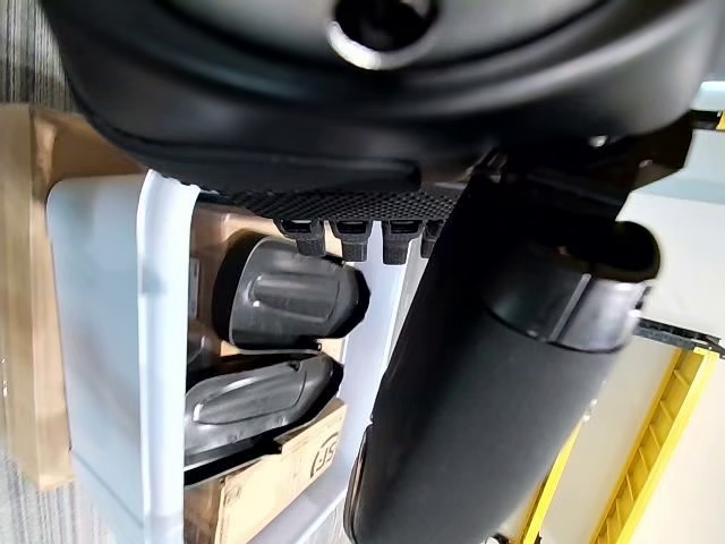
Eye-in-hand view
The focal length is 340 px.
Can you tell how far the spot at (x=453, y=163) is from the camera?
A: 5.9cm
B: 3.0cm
A

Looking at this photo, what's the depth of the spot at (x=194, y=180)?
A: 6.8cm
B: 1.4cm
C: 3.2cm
A

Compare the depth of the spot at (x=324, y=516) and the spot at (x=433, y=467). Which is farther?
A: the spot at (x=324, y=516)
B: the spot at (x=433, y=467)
A

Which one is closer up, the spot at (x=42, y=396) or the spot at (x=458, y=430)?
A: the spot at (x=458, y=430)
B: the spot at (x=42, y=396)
A

